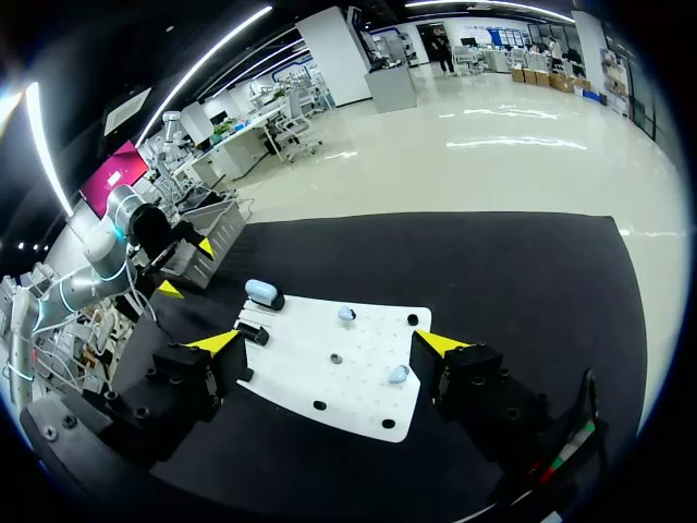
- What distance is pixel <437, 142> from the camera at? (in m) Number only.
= 2.10
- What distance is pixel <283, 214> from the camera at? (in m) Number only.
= 2.19
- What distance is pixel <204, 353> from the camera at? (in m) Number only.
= 0.07
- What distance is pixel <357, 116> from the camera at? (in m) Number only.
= 3.72
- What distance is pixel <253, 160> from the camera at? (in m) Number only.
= 3.91
